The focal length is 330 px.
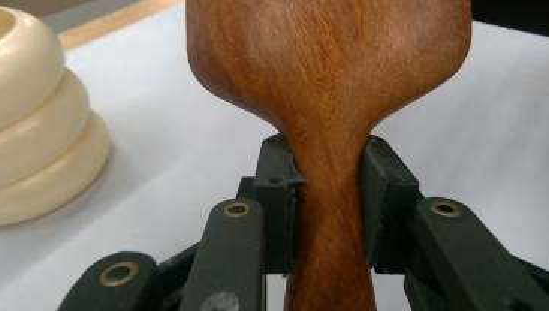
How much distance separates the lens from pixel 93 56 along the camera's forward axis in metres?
0.354

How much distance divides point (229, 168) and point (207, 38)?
0.157m

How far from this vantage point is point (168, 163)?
0.782 feet

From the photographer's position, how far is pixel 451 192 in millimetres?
207

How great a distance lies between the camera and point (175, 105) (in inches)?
11.27

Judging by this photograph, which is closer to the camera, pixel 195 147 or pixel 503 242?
pixel 503 242

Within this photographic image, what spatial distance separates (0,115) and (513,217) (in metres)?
0.287

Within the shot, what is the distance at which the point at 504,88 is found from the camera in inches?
10.88

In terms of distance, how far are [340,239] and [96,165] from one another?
202mm

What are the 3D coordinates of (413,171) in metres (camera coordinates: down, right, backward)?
(0.011, 0.096, -0.220)

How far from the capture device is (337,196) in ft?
0.243

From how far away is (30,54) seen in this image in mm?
171

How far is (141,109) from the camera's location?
285 millimetres

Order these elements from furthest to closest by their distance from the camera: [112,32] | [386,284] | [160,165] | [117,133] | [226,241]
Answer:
[112,32], [117,133], [160,165], [386,284], [226,241]

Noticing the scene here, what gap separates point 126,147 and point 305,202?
21.5cm

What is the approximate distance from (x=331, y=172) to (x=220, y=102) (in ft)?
0.735

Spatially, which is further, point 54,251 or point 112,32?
point 112,32

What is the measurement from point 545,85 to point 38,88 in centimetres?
37.8

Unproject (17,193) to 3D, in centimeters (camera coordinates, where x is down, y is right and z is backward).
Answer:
(2.2, -14.7, -19.1)

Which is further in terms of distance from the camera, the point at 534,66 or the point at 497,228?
the point at 534,66

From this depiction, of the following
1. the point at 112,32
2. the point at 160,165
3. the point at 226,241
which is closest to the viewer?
the point at 226,241

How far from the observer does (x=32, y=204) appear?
197 mm

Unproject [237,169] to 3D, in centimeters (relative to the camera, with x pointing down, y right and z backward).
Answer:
(1.0, -2.6, -23.1)
